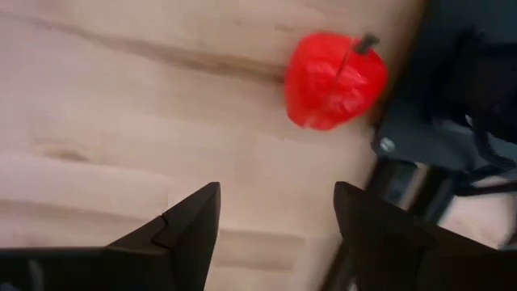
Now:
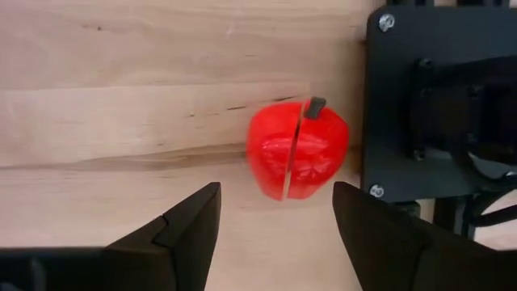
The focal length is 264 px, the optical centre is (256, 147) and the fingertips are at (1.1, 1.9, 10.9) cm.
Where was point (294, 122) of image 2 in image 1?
[342, 53]
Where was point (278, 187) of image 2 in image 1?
[306, 112]
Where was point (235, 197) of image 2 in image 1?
[256, 117]
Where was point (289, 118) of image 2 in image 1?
[338, 48]
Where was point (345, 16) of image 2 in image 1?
out of view
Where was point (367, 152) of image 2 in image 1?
[391, 106]
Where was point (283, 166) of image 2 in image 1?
[319, 92]
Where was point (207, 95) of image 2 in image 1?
[262, 9]
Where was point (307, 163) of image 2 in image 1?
[341, 96]
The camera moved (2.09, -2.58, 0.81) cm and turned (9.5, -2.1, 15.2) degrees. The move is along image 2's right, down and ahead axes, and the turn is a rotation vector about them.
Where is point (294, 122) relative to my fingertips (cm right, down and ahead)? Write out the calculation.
Same point in image 1: (342, 53)
Lens distortion: small
Corrected for the turn = (342, 53) rotated by (-9.5, 2.1, -15.2) degrees = (327, 79)
Parallax in y = 79 − 122 = -43 px
Pixels from centre = 79 − 147 = -68 px
Depth = (focal length × move down − pixels from centre × move ahead) ÷ parallax = (264 × (-2.58) − (-68) × 0.81) ÷ (-43) = (-681.12 − (-55.08)) ÷ (-43) = -626.04 ÷ (-43) = 14.6 cm
Right of the camera = (x − centre x) × depth ÷ focal length = (294 − 256) × 14.6 ÷ 264 = 2.1 cm
Down from the camera = (y − centre y) × depth ÷ focal length = (122 − 147) × 14.6 ÷ 264 = -1.4 cm
From the fingertips = (right, down, depth) − fingertips = (2.1, -1.4, 14.6) − (1.1, 1.9, 10.9) = (1.0, -3.3, 3.7) cm
Would the fingertips close on that exact spot? no
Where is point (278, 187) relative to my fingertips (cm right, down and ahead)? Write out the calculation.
Same point in image 1: (306, 112)
Lens distortion: small
Corrected for the turn = (306, 112) rotated by (-9.5, 2.1, -15.2) degrees = (310, 142)
Parallax in y = 142 − 187 = -45 px
Pixels from centre = 142 − 147 = -5 px
Depth = (focal length × move down − pixels from centre × move ahead) ÷ parallax = (264 × (-2.58) − (-5) × 0.81) ÷ (-45) = (-681.12 − (-4.05)) ÷ (-45) = -677.07 ÷ (-45) = 15.0 cm
Right of the camera = (x − centre x) × depth ÷ focal length = (278 − 256) × 15.0 ÷ 264 = 1.2 cm
Down from the camera = (y − centre y) × depth ÷ focal length = (187 − 147) × 15.0 ÷ 264 = 2.3 cm
From the fingertips = (right, down, depth) − fingertips = (1.2, 2.3, 15.0) − (1.1, 1.9, 10.9) = (0.1, 0.4, 4.1) cm
Would the fingertips close on that exact spot? no
